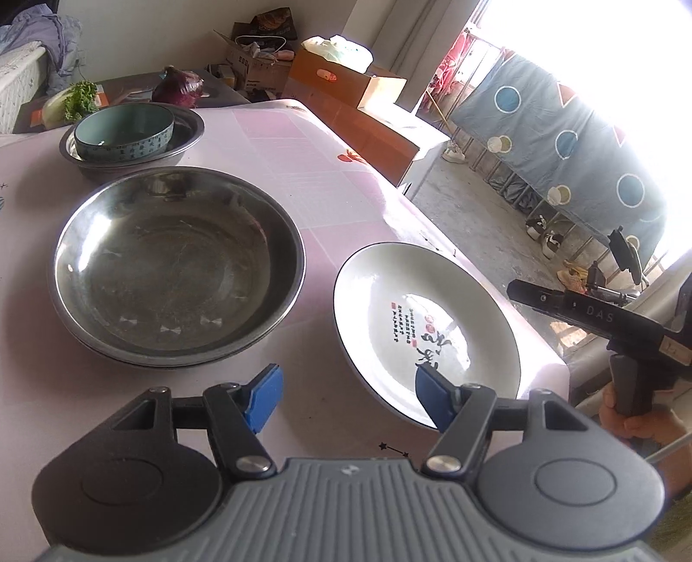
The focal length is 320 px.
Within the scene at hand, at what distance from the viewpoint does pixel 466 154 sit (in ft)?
7.506

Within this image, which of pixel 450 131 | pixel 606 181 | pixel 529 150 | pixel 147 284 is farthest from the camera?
pixel 450 131

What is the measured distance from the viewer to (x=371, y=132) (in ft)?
3.038

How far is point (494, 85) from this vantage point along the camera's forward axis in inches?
71.76

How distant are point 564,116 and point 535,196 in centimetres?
65.5

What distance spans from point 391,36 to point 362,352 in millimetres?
1601

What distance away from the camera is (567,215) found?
1.784 m

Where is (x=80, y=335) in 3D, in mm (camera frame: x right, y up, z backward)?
(-152, -23, -135)

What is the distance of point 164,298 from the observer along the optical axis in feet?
0.680

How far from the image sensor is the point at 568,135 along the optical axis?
1.580m

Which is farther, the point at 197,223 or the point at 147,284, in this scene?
the point at 197,223

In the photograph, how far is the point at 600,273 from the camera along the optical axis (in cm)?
121.0

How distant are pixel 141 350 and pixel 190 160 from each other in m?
0.256

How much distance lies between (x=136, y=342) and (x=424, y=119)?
2.649m

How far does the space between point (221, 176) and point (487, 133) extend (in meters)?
2.399

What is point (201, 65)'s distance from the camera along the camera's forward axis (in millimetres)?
1307

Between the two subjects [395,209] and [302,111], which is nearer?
[395,209]

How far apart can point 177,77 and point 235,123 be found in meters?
0.195

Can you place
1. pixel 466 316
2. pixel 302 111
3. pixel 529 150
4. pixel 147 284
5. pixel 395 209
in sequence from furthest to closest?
pixel 529 150 > pixel 302 111 > pixel 395 209 > pixel 466 316 > pixel 147 284

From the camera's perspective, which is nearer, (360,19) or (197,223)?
(197,223)

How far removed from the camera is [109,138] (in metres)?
0.255

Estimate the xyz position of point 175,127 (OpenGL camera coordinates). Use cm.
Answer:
(-19.0, 18.5, -28.3)

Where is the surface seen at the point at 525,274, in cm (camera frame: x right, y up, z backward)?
(94.2, 10.9, -153.0)
